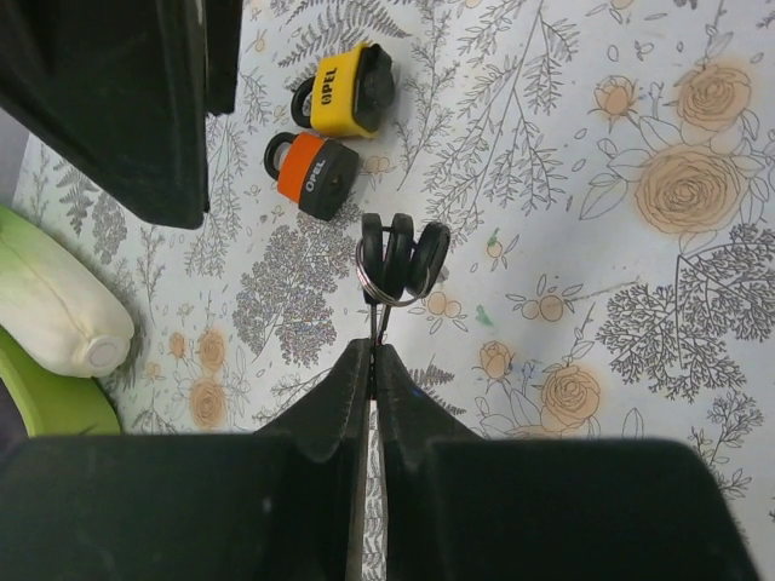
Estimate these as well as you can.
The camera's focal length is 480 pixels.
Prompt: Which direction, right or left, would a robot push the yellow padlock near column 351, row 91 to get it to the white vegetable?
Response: left

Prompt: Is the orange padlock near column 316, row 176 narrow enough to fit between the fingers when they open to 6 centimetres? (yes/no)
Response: Yes

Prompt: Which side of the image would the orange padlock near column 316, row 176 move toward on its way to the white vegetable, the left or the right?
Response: left

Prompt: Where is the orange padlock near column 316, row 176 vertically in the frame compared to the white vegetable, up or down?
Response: up

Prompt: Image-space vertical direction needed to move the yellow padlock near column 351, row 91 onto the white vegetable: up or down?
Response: down

